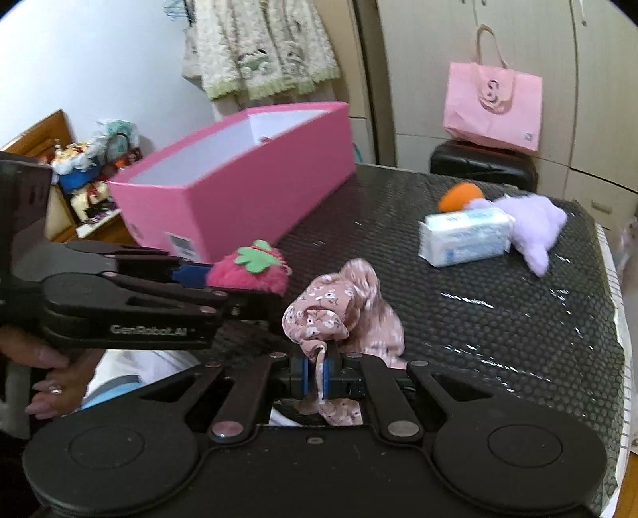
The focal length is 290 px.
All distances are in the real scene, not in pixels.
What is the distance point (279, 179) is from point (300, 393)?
0.814ft

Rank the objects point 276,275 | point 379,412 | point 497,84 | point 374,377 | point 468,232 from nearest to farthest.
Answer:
point 379,412 → point 374,377 → point 276,275 → point 468,232 → point 497,84

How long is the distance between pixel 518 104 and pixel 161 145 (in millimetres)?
1559

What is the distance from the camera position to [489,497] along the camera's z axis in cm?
3.3

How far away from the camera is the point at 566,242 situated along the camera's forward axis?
0.240m

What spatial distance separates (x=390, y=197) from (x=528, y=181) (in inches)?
24.82

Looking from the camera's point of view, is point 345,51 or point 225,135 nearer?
point 225,135

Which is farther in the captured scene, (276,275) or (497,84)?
(497,84)

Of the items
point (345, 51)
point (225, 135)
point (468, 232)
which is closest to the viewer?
point (468, 232)

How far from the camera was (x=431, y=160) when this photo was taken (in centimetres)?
83.8

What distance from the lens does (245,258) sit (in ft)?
0.633

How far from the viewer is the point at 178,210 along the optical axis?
0.225 meters

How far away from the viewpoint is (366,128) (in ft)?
3.962

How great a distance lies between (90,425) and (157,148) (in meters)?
1.604

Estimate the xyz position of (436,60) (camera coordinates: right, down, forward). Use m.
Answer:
(0.412, -0.737, 0.749)

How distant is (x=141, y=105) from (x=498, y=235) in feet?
5.142

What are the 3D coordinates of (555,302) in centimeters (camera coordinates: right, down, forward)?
(21.0, 2.2, 19.6)

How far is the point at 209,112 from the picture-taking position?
54.89 inches

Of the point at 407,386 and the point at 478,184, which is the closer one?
the point at 407,386

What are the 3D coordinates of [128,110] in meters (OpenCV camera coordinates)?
(-0.901, -0.813, 1.069)

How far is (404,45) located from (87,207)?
1.366 m

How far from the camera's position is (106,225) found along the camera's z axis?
0.929 meters

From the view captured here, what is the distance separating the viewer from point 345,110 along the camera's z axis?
0.363 m
